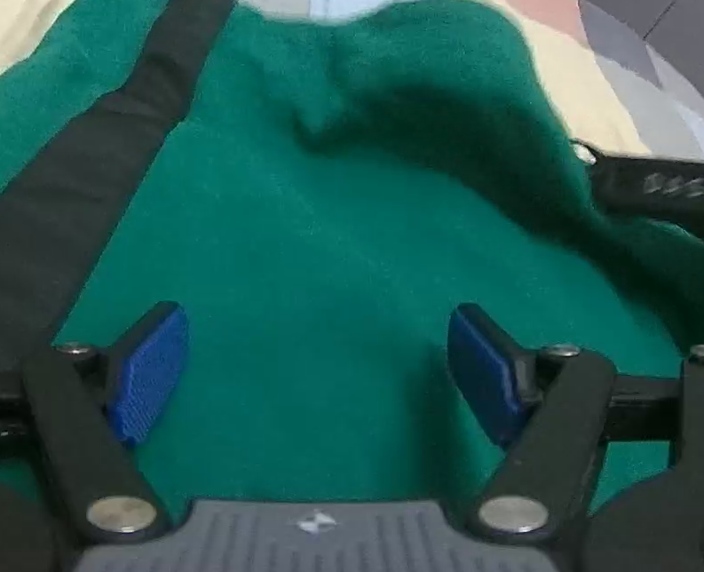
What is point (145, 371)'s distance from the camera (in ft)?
0.374

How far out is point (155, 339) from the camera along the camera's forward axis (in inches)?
4.76

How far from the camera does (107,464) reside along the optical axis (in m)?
0.072

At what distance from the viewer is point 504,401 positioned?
11.2cm

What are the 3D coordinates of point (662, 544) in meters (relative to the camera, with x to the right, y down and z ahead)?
(0.032, 0.028, 0.059)

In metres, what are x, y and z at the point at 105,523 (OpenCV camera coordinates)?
(-0.025, 0.026, 0.062)

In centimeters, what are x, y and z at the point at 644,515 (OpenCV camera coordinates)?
(3.1, 2.6, 6.3)

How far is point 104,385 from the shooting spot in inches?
3.95

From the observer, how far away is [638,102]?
76.1 centimetres

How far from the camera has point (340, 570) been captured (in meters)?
0.059

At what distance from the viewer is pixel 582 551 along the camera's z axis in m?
0.060

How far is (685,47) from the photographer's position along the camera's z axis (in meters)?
1.594
